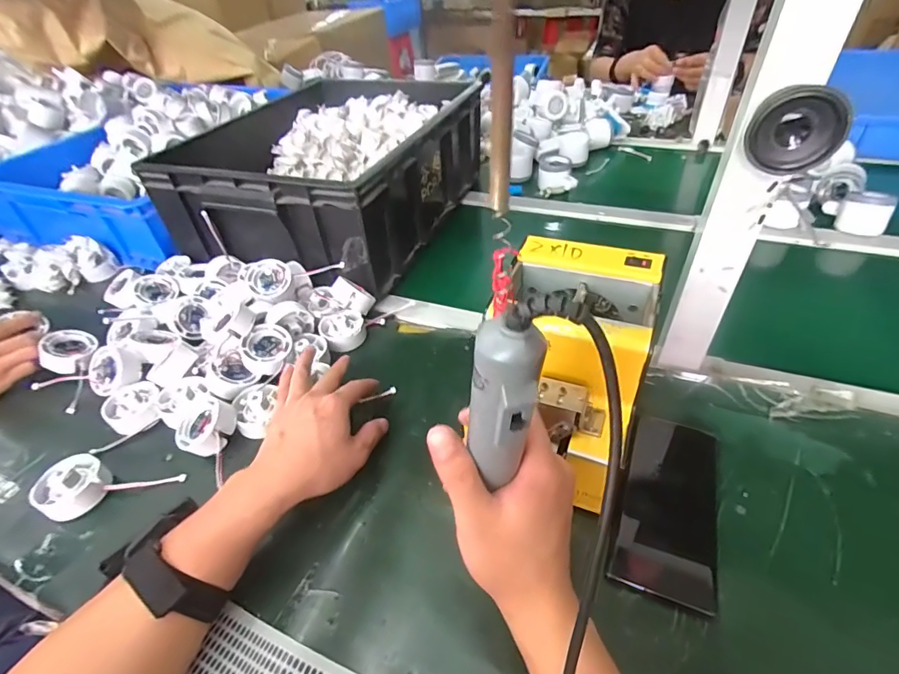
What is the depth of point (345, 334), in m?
0.55
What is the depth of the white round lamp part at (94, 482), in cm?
42.5
